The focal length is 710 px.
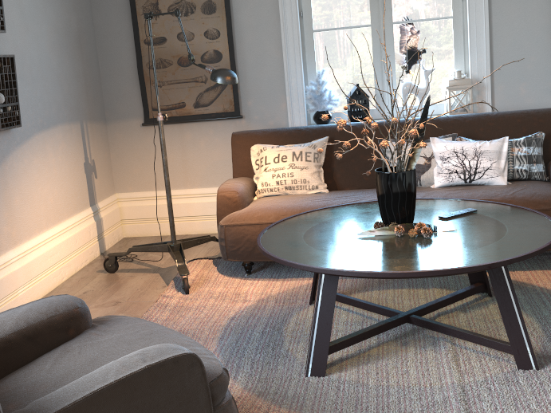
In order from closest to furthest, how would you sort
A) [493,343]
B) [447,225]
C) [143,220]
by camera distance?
[493,343] → [447,225] → [143,220]

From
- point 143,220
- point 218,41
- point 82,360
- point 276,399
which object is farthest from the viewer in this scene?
point 143,220

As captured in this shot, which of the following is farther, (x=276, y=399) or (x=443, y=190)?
(x=443, y=190)

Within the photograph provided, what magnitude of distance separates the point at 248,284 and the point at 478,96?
7.22ft

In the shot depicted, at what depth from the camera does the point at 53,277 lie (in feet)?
14.4

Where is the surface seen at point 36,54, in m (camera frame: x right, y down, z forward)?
(-1.51, -0.96, 4.38)

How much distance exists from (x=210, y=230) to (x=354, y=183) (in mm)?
1380

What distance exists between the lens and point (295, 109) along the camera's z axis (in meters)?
5.22

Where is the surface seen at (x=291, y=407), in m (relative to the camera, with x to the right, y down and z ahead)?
(0.06, 0.75, 2.65)

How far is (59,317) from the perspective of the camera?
2.30 metres

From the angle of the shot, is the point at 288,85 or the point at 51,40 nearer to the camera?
the point at 51,40

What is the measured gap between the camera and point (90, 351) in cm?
222

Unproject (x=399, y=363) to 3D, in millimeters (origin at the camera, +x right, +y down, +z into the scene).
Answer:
(505, 645, 2945)

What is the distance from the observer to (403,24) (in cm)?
505

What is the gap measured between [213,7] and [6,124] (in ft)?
6.22

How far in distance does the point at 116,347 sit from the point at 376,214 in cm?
168

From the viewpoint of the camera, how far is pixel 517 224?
10.2ft

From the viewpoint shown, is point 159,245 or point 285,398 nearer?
point 285,398

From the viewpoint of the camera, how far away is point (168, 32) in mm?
5204

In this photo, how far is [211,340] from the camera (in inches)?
130

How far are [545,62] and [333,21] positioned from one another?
148cm

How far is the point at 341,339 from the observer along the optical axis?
118 inches

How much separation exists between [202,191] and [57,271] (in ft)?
4.60
